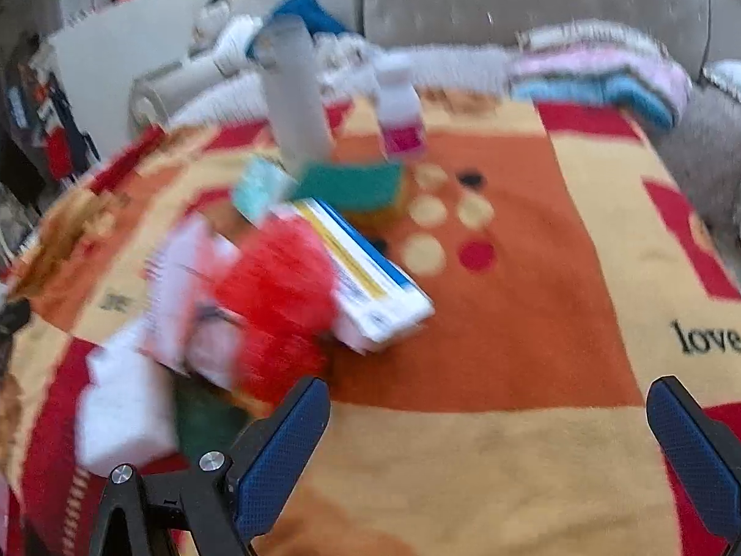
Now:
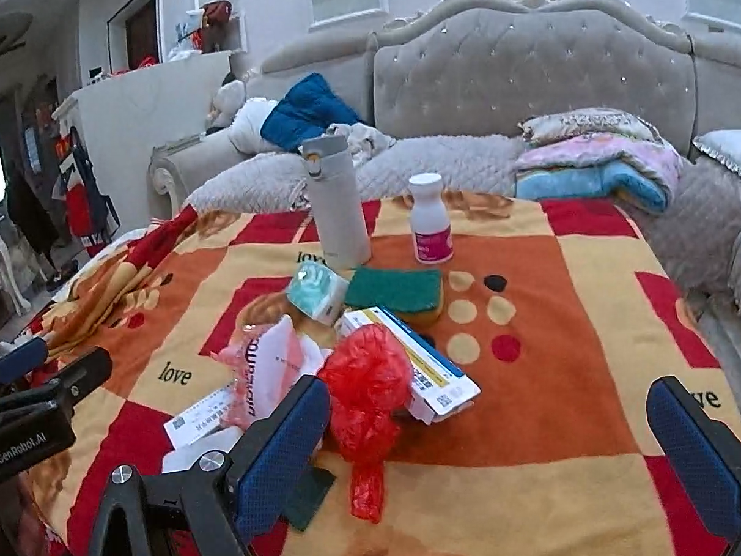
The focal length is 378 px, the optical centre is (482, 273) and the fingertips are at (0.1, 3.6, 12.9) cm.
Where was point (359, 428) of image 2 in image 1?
[268, 353]
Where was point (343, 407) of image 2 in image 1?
[248, 325]
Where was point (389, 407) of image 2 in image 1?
[303, 325]
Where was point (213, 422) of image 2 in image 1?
[126, 351]
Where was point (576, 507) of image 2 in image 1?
[553, 480]
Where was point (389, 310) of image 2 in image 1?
[332, 206]
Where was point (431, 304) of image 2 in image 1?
[387, 202]
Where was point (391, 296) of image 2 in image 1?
[342, 193]
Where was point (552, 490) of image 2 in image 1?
[523, 452]
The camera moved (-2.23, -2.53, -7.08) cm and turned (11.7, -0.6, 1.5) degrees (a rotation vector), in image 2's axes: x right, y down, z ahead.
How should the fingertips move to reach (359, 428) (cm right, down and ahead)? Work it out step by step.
In image 1: (268, 353)
Lens distortion: too large to triangulate
Estimated depth ≈ 21.5 cm
Right of the camera ≈ -7.7 cm
Down from the camera ≈ 9.8 cm
From the fingertips = (right, down, depth) − fingertips = (-7.7, 9.8, 21.5) − (0.1, 3.6, 12.9) = (-7.8, 6.2, 8.6) cm
Would the fingertips close on that exact spot? no
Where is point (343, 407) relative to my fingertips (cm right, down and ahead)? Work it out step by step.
In image 1: (248, 325)
Lens distortion: too large to triangulate
Estimated depth ≈ 22.0 cm
Right of the camera ≈ -8.9 cm
Down from the camera ≈ 8.6 cm
From the fingertips = (right, down, depth) − fingertips = (-8.9, 8.6, 22.0) − (0.1, 3.6, 12.9) = (-9.0, 5.0, 9.1) cm
Would the fingertips close on that exact spot? no
